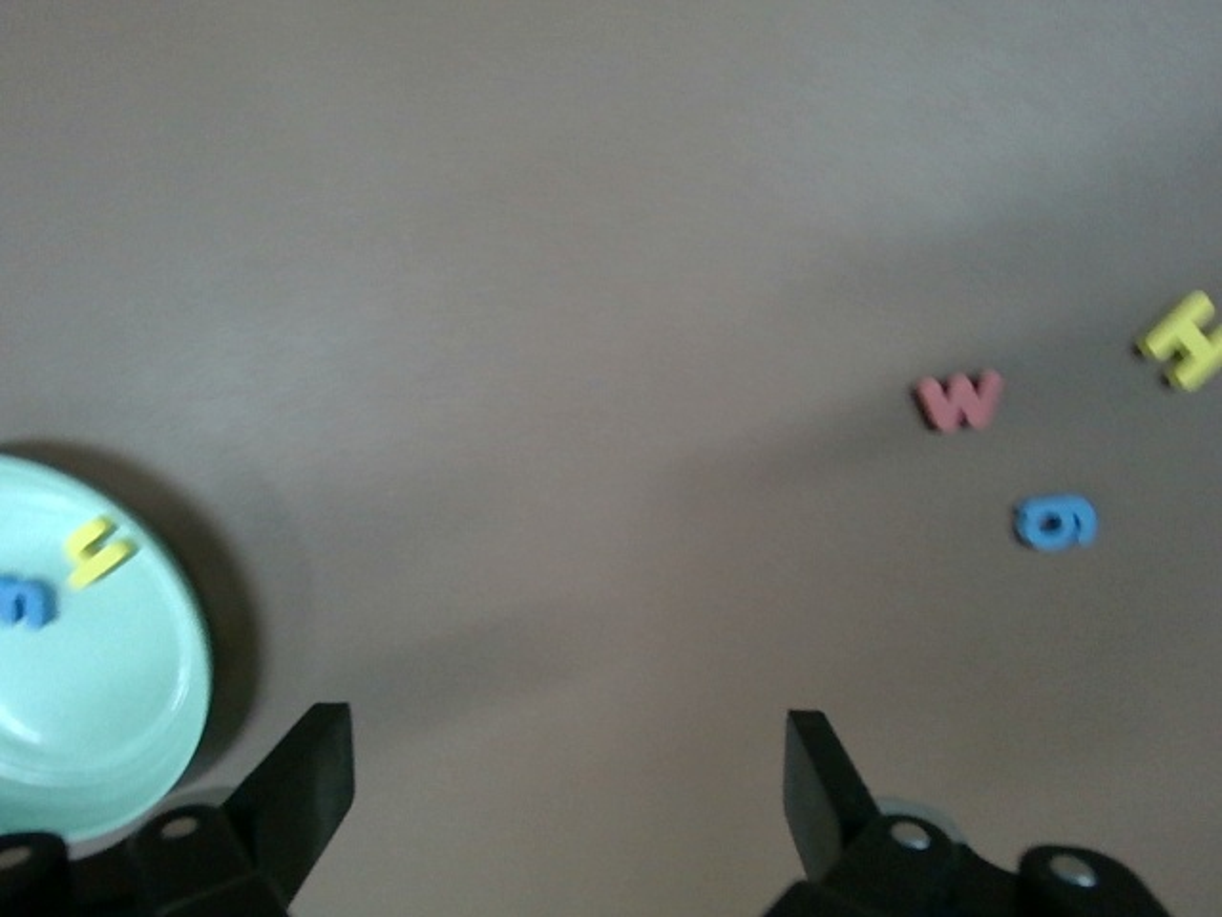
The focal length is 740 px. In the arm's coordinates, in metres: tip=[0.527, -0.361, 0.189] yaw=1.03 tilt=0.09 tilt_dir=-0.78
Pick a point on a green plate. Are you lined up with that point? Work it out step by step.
Green plate: pixel (104, 686)
Where the gripper would land: (604, 523)
Error right in the image ~ -0.256 m
Error up in the image ~ -0.080 m
Image right, in the arm's axes = (cos(yaw), sin(yaw)) = (cos(1.03), sin(1.03)) = (0.515, 0.857)
Image up, in the arm's axes = (-sin(yaw), cos(yaw)) = (-0.857, 0.515)
Move = error right * image right + error up * image up = -0.256 * (0.515, 0.857) + (-0.080) * (-0.857, 0.515) = (-0.063, -0.261) m
Goal = tip + move = (0.527, -0.361) + (-0.063, -0.261) = (0.464, -0.622) m
Length of the move = sqrt((-0.063)**2 + (-0.261)**2) = 0.268 m
Lined up (within 0.02 m)? 0.268 >= 0.02, so no
